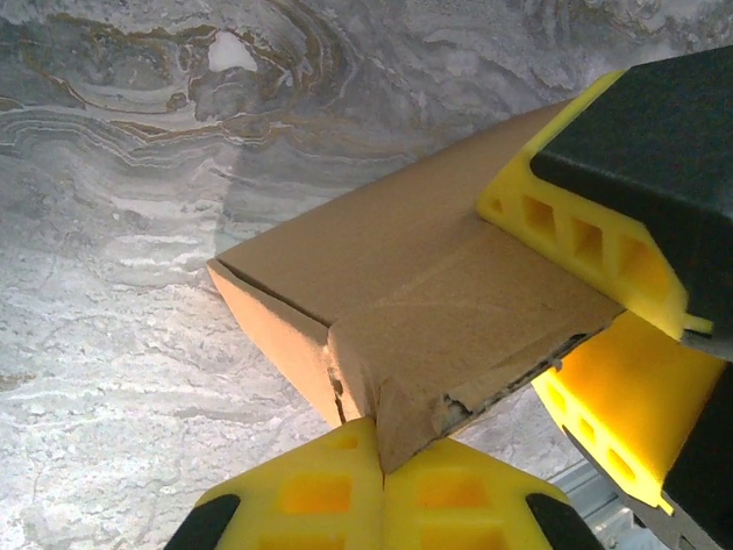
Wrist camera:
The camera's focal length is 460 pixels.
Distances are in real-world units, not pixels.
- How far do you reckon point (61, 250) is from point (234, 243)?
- 7.0 cm.
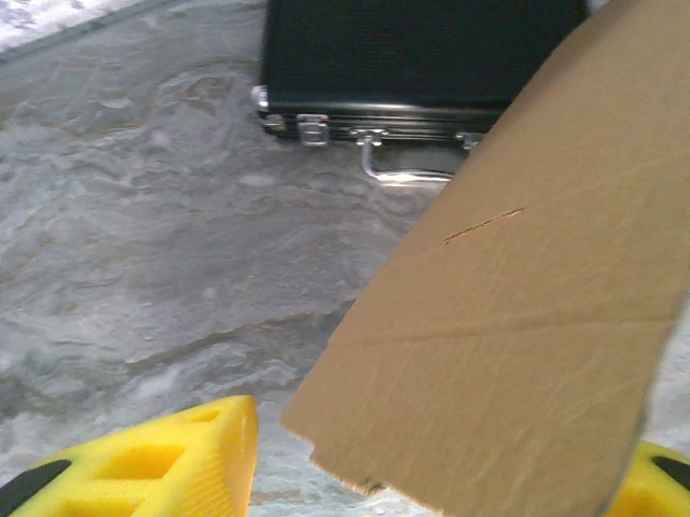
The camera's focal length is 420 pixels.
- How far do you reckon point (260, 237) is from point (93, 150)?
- 19.9 cm.
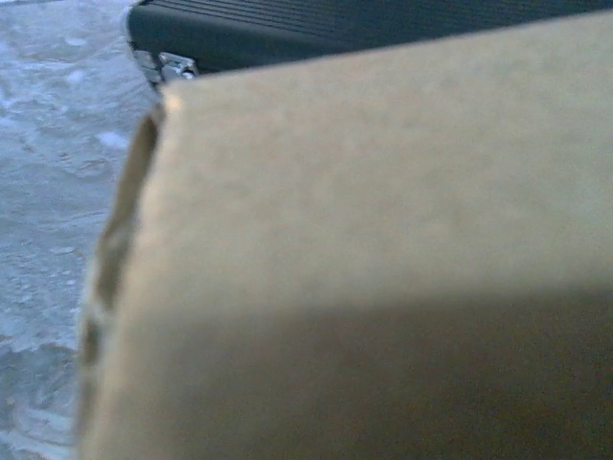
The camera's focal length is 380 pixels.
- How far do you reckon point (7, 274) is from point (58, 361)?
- 6.9 cm.
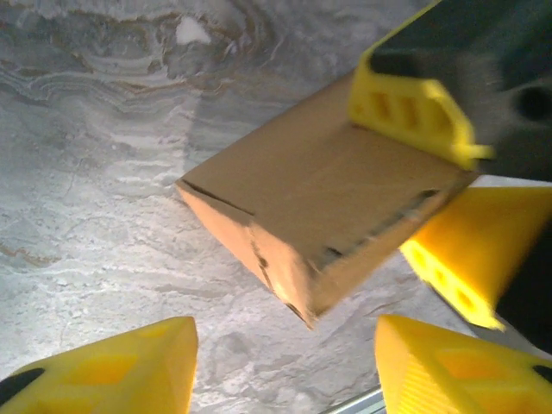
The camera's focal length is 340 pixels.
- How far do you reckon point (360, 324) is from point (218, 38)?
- 23.8 cm.
